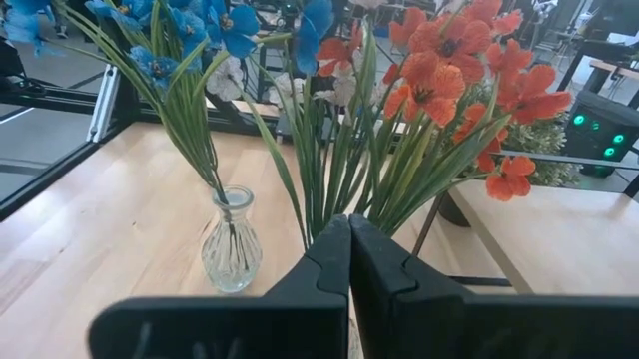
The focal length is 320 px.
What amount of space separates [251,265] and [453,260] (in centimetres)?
26.7

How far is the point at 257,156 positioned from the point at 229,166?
0.200 ft

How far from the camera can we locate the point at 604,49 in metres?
3.061

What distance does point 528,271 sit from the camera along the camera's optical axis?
0.716ft

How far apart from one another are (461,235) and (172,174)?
44.9 centimetres

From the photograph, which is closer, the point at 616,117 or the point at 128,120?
the point at 128,120

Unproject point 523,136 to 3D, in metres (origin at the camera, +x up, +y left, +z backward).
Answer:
(0.047, -0.231, -0.364)

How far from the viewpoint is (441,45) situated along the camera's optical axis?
0.146 meters

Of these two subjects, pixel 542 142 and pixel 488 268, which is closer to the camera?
pixel 542 142

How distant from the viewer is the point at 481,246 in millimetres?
461

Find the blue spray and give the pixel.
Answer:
(200, 24)

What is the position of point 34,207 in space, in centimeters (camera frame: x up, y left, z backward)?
(-3.8, 35.8, -40.4)

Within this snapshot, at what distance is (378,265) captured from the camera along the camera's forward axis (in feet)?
0.233

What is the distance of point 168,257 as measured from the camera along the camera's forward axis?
368 millimetres

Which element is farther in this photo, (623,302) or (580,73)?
(580,73)

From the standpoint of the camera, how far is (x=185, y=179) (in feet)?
1.633

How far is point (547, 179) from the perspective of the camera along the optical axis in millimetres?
377

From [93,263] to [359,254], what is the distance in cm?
37.0

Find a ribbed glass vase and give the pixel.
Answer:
(231, 245)
